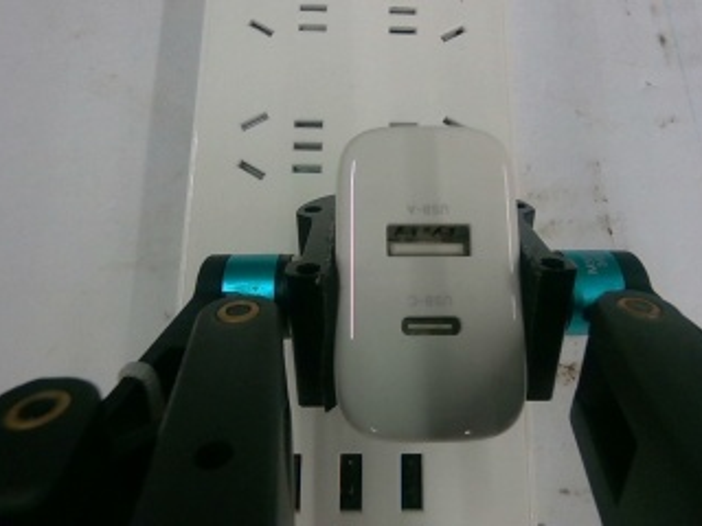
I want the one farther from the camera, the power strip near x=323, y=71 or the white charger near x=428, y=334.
power strip

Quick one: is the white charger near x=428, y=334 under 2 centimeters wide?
No

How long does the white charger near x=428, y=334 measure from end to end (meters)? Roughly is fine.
0.06

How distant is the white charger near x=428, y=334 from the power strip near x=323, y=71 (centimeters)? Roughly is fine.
8

